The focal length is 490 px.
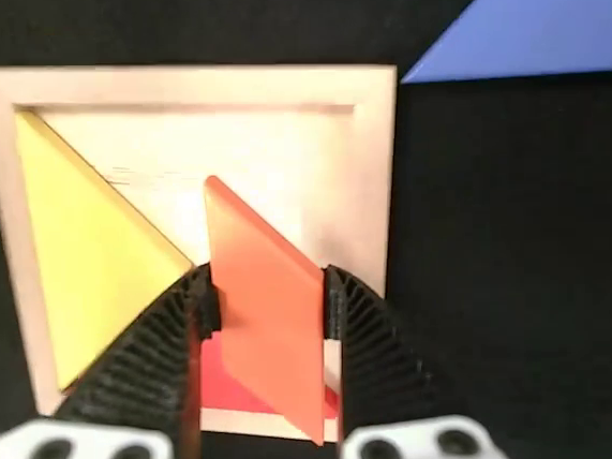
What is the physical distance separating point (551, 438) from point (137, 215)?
15.9 centimetres

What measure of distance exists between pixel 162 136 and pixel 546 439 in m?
0.16

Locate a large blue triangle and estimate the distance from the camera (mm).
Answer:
(537, 26), 122 mm

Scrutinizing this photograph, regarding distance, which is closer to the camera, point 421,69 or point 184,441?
point 184,441

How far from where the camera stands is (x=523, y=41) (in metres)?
0.12

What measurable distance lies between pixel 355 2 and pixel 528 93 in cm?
5.4

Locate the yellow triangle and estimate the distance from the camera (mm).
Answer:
(88, 246), 160 mm

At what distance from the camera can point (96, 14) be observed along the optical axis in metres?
0.14

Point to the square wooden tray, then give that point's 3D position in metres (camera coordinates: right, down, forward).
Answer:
[184,84], at (-0.035, -0.042, 0.139)

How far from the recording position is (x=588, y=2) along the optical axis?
0.392 ft

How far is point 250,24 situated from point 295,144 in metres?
0.04

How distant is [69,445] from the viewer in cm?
7.4

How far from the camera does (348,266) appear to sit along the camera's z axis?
154mm

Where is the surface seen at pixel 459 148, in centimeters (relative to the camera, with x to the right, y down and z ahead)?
(4.4, -2.3, 14.2)

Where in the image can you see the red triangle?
(227,386)

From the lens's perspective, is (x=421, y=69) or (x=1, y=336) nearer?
(x=421, y=69)

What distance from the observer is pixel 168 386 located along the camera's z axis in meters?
0.09

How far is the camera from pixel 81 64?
0.14 m

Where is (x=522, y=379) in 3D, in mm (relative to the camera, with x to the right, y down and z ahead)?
(71, 49, 165)

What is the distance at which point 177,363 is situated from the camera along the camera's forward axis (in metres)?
0.09

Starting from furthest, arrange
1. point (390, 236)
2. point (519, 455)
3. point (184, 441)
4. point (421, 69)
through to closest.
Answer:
point (519, 455), point (390, 236), point (421, 69), point (184, 441)

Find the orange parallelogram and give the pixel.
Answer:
(259, 250)
